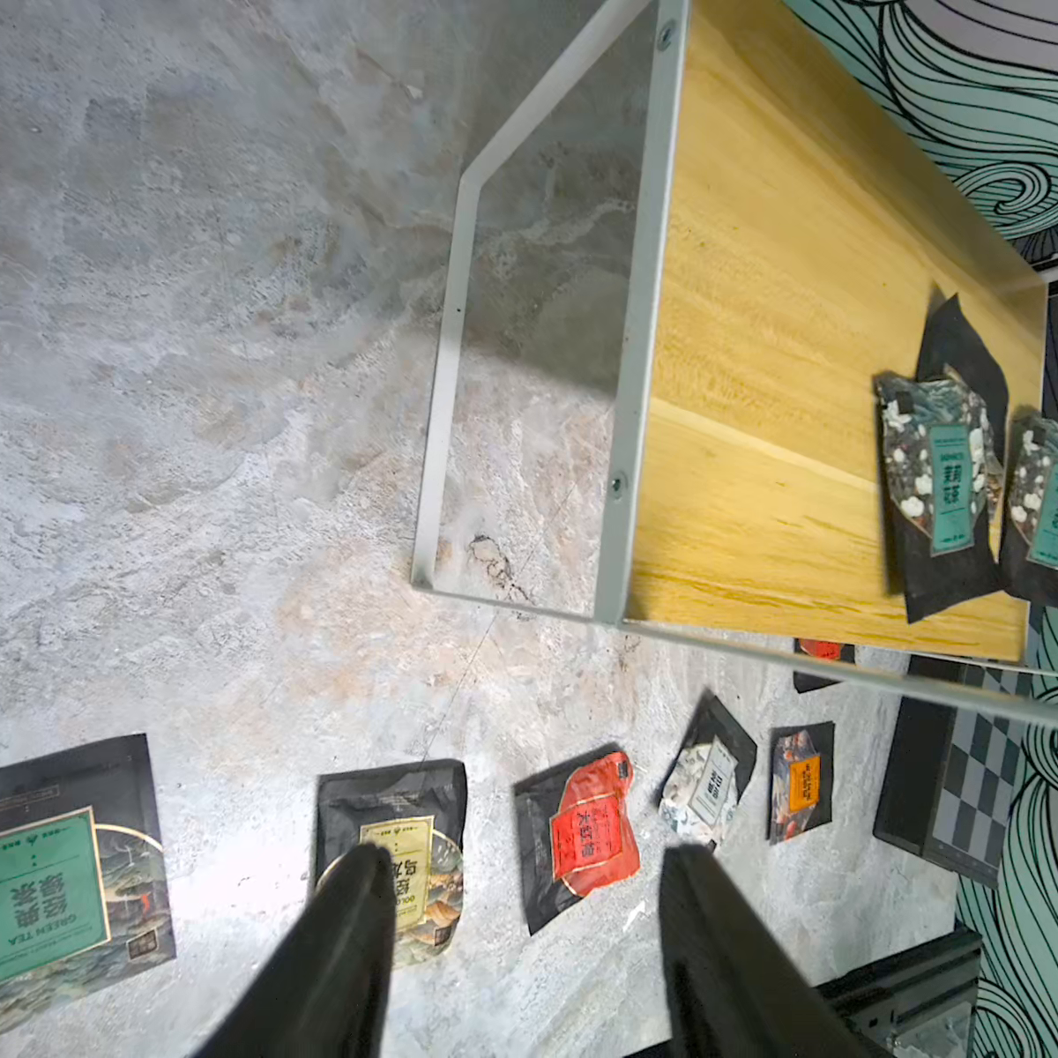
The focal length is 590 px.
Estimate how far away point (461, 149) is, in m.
0.312
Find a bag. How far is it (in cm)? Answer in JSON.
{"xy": [40, 835], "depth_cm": 22.2}
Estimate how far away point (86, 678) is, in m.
0.229
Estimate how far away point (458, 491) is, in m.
0.314
